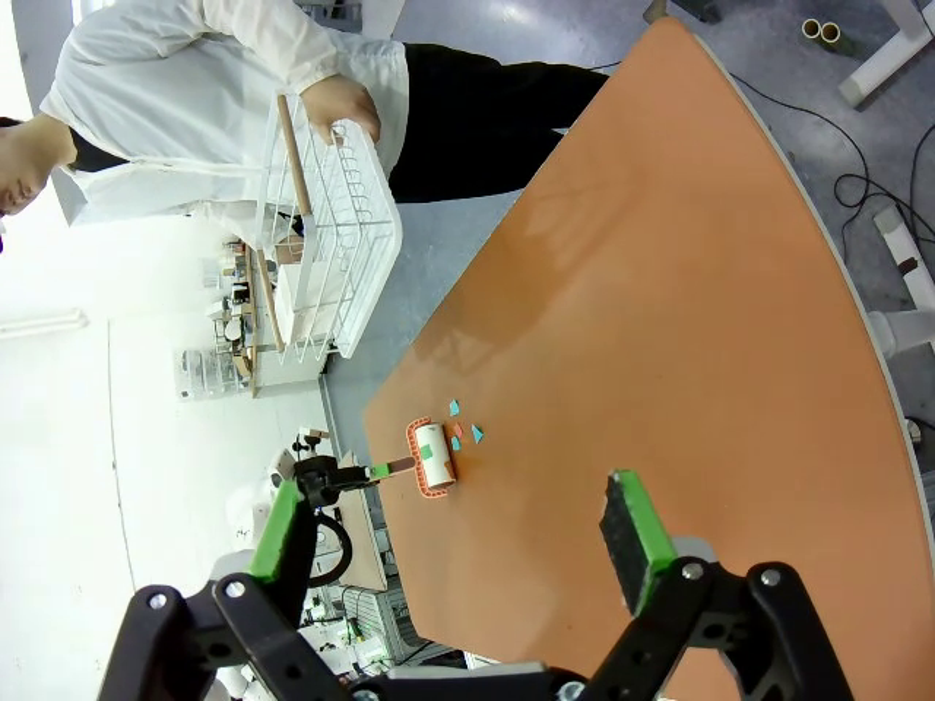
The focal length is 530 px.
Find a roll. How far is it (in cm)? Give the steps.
Pixel: (430, 437)
Opposite edges: (428, 425), (441, 487)
Apparent size = √((441 - 428)² + (487 - 425)²) = 63 px
True size ≈ 10.6 cm
Distance from the camera = focal length · true size / apparent size = 530 · 10.6 / 63 = 89.2 cm
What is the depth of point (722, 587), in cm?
9.1
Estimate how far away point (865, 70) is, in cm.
71.2
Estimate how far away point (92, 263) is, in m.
2.974
